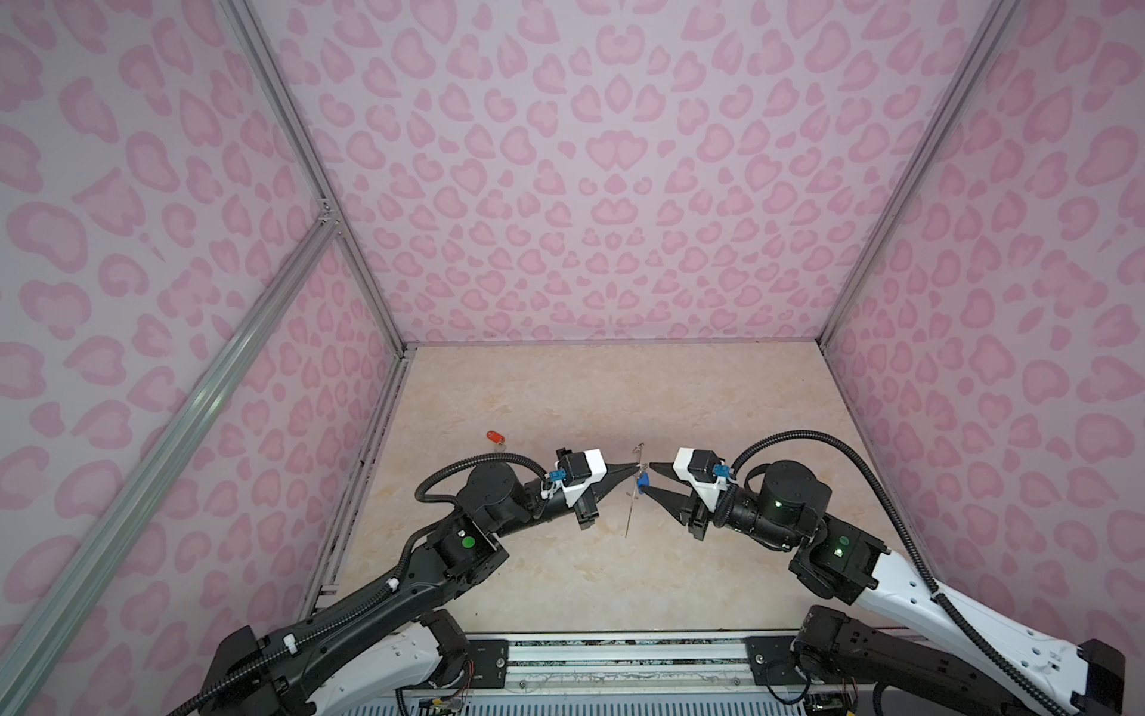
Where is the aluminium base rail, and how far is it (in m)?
(697, 664), 0.762 m
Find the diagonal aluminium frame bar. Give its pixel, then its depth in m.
(324, 227), 0.900 m
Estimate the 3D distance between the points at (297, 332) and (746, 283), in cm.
100.8
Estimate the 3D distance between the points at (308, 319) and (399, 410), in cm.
30.1
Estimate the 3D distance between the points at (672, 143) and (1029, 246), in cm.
61.1
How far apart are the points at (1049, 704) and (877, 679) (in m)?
0.246
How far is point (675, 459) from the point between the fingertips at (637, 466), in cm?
7.7
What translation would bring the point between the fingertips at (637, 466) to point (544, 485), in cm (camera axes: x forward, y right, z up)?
-10.3, -11.7, -0.2
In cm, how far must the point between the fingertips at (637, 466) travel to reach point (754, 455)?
16.0
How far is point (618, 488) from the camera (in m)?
0.623
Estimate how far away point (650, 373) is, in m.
1.169
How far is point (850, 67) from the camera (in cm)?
77.7
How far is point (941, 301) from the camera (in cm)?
87.6
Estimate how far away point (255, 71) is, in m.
0.738
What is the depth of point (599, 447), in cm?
102.5
